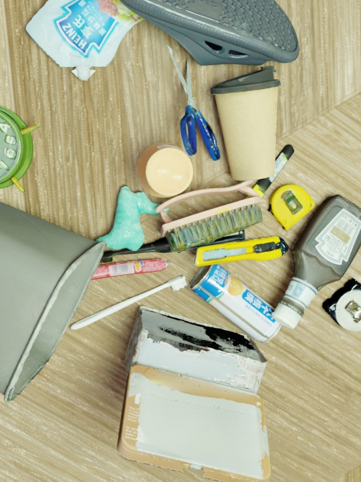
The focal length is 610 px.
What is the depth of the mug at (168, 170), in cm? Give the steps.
Opposite edges: (136, 170), (193, 170)
Physical size parallel to the image plane ≈ 7.5 cm
Apparent size = 193 - 136 = 57 px
Depth = focal length * physical size / apparent size = 610 * 7.5 / 57 = 80.3 cm
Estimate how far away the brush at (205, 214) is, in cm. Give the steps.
Opposite edges: (160, 231), (262, 196)
Physical size parallel to the image plane ≈ 14.7 cm
Apparent size = sqrt((262 - 160)^2 + (231 - 196)^2) = 108 px
Depth = focal length * physical size / apparent size = 610 * 14.7 / 108 = 83.0 cm
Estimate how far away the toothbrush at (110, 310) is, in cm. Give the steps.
Opposite edges: (70, 328), (186, 280)
Physical size parallel to the image plane ≈ 18.2 cm
Apparent size = sqrt((186 - 70)^2 + (328 - 280)^2) = 126 px
Depth = focal length * physical size / apparent size = 610 * 18.2 / 126 = 88.1 cm
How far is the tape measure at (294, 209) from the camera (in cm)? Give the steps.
Opposite edges: (274, 216), (306, 190)
Physical size parallel to the image plane ≈ 5.8 cm
Apparent size = sqrt((306 - 274)^2 + (216 - 190)^2) = 41 px
Depth = focal length * physical size / apparent size = 610 * 5.8 / 41 = 86.3 cm
